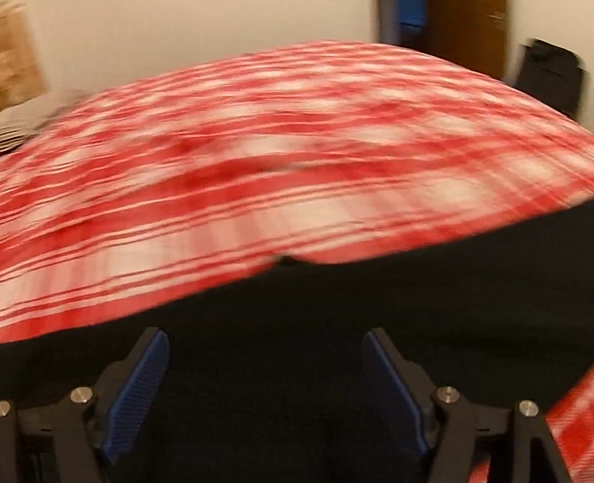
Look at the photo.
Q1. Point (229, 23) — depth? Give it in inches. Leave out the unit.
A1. 66.2

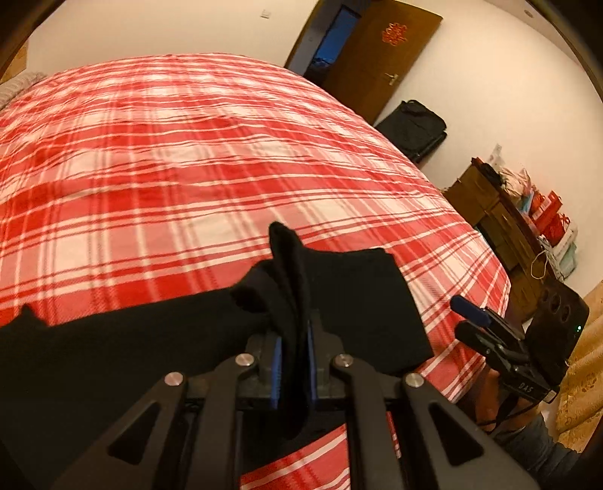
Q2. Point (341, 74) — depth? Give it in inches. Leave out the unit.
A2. 85.6

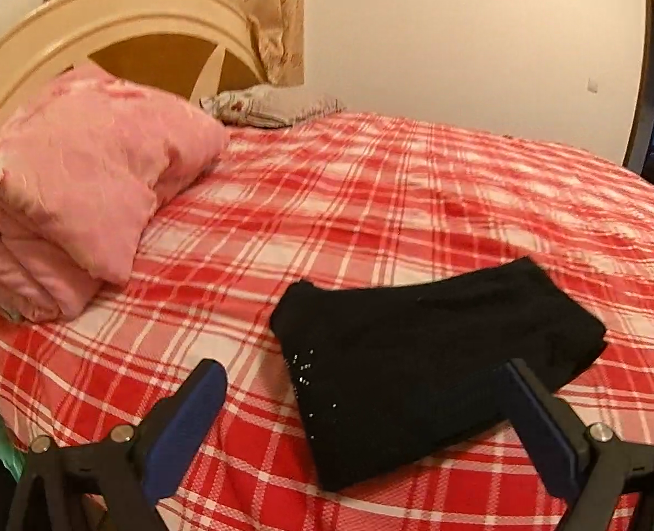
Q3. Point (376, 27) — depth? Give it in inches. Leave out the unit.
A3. 69.3

